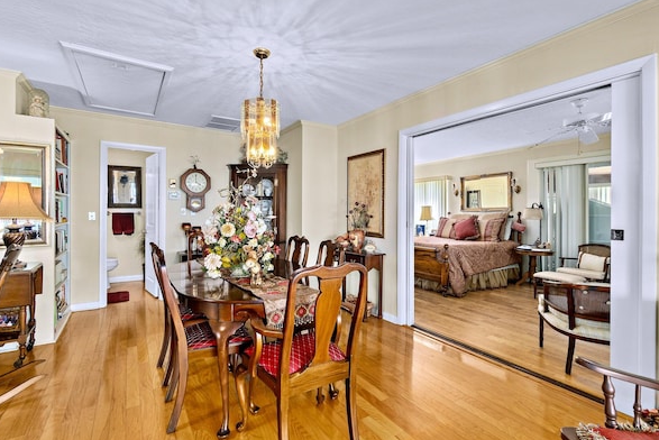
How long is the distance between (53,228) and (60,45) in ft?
5.59

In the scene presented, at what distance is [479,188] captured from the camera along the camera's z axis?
268 inches

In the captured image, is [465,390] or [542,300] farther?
[542,300]

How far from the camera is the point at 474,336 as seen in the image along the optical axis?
3.40 metres

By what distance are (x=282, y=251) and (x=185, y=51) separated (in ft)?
10.1

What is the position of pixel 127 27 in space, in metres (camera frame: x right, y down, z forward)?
(-1.42, -1.35, 2.30)

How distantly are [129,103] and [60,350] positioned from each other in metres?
2.69

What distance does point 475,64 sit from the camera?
2.85m

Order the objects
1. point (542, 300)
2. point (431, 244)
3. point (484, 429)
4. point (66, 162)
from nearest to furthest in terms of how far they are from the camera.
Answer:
point (484, 429)
point (542, 300)
point (66, 162)
point (431, 244)

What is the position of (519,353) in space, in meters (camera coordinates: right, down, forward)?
(1.72, 1.21, 3.01)

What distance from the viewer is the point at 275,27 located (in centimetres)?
230

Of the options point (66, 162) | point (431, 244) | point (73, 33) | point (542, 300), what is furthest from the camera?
point (431, 244)

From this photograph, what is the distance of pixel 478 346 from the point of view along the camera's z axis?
316 cm

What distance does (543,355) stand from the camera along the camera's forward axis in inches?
116

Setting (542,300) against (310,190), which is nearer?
(542,300)

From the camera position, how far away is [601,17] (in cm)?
216

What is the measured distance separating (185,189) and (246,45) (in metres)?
2.84

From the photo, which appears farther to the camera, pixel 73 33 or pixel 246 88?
pixel 246 88

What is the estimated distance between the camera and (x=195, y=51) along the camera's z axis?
8.57ft

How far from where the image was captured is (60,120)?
4061 millimetres

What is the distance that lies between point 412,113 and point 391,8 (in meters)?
1.59

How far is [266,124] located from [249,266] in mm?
1207

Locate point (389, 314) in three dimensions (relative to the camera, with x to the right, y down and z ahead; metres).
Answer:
(0.71, 1.13, 3.95)
